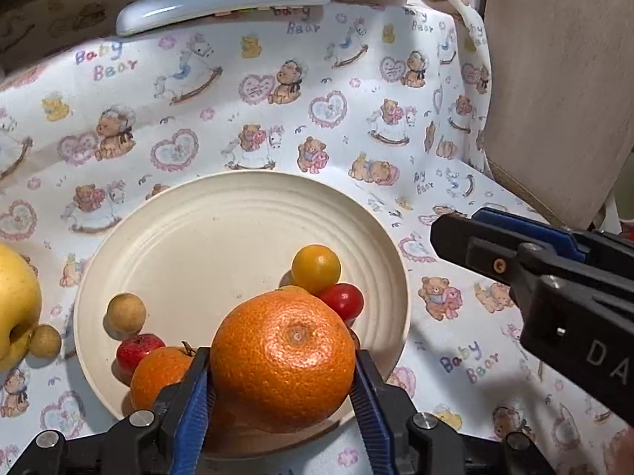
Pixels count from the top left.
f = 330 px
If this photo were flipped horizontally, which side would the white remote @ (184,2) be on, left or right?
right
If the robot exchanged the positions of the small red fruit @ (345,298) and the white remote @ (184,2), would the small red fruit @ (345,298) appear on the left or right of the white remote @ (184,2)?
left
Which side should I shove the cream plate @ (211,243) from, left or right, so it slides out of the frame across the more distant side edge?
left
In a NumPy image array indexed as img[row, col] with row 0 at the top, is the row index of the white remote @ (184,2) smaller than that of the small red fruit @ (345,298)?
yes
